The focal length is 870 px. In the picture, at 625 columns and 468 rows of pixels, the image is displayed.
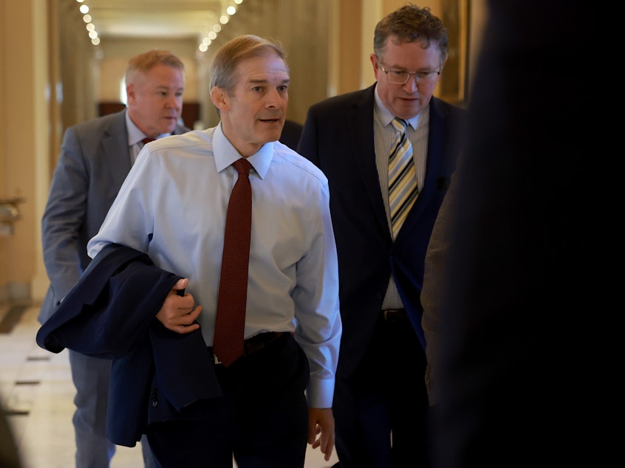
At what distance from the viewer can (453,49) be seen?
7.23 meters

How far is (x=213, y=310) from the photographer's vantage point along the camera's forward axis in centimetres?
256

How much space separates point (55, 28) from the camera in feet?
40.6

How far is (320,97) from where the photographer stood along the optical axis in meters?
14.0

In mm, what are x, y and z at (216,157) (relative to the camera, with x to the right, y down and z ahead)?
(-287, -229, 2598)

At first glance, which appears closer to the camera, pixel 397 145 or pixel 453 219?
pixel 453 219

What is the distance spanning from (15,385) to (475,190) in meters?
6.68

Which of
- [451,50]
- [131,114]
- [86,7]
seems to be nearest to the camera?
[131,114]

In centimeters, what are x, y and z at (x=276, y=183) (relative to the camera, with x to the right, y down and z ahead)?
(-11, -16, 266)

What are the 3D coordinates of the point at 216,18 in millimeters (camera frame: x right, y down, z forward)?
(-3280, -7383, 29734)

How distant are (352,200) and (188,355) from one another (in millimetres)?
1248

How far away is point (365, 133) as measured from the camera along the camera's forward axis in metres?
3.46

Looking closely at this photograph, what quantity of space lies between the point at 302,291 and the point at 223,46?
2.65ft

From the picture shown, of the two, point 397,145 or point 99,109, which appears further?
point 99,109

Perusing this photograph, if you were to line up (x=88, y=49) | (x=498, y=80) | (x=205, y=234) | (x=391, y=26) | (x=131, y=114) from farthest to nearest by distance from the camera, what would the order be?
1. (x=88, y=49)
2. (x=131, y=114)
3. (x=391, y=26)
4. (x=205, y=234)
5. (x=498, y=80)

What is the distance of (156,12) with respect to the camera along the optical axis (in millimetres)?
29797

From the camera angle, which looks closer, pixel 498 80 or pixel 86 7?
pixel 498 80

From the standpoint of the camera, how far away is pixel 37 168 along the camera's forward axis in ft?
34.4

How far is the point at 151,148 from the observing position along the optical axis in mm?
2561

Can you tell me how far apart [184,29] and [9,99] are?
25.4 metres

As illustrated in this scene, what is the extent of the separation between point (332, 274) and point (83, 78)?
81.9 feet

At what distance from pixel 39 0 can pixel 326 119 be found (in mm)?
8066

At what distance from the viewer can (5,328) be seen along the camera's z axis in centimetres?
886
